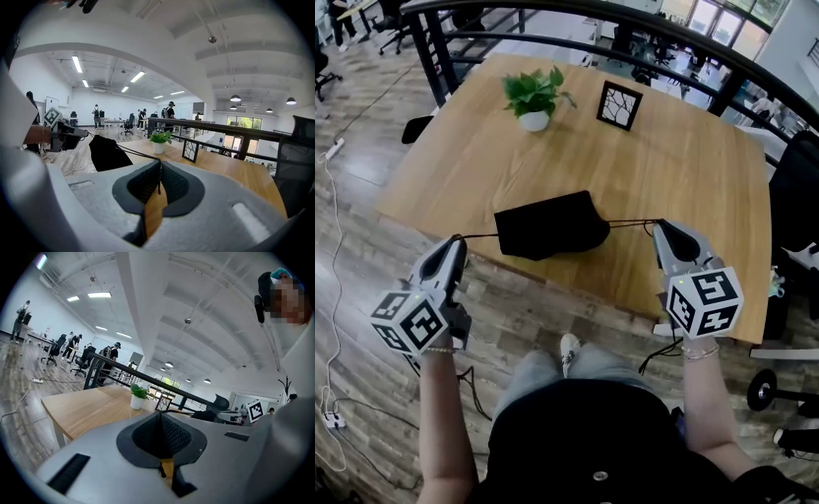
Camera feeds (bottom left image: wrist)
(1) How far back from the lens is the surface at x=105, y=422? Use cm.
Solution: approximately 24.6 centimetres
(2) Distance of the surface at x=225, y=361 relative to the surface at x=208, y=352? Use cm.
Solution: approximately 126.4 centimetres
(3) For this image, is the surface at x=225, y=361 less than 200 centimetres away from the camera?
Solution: nope
